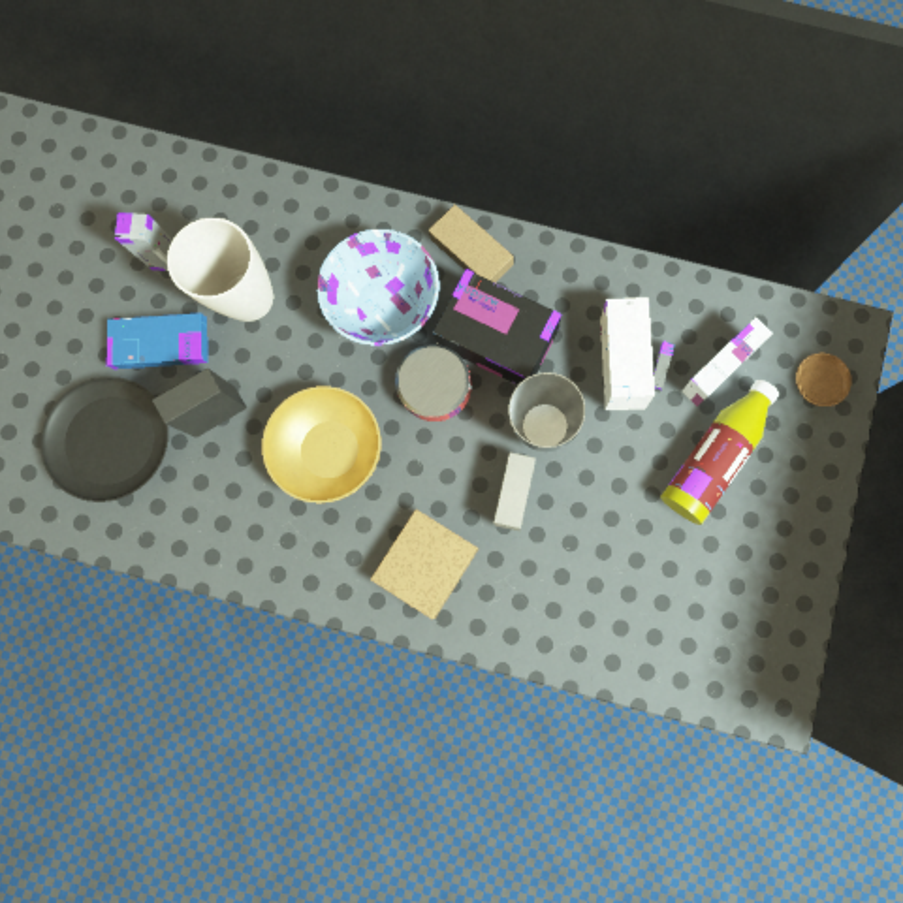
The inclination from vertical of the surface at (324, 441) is 90 deg.
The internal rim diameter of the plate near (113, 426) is 142 mm.
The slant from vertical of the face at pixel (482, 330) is 90 deg.
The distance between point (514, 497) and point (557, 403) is 131 mm.
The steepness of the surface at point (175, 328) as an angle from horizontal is 0 deg.
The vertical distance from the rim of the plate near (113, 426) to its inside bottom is 11 mm.
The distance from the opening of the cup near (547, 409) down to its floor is 89 mm.
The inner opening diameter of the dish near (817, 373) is 60 mm.
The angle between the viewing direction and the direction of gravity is 11 deg.
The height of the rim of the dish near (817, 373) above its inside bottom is 8 mm.
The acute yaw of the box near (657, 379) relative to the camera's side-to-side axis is 73 deg.
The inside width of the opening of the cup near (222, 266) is 84 mm.
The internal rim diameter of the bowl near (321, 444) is 126 mm.
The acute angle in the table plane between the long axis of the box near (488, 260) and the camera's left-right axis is 44 deg.
